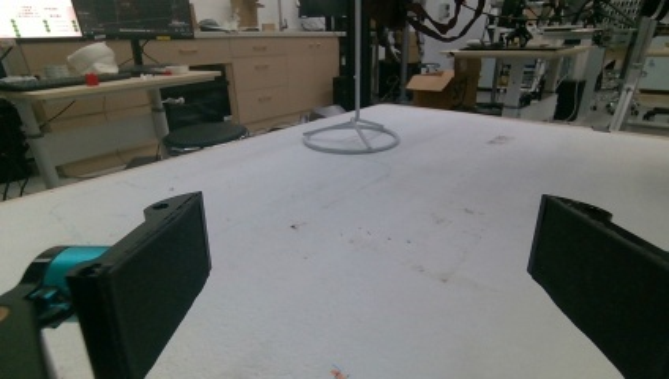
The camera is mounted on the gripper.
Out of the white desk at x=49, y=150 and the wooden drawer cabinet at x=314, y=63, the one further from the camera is the wooden drawer cabinet.
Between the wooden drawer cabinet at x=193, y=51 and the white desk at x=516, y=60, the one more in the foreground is the white desk.
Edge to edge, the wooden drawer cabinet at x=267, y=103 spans 24.1 cm.
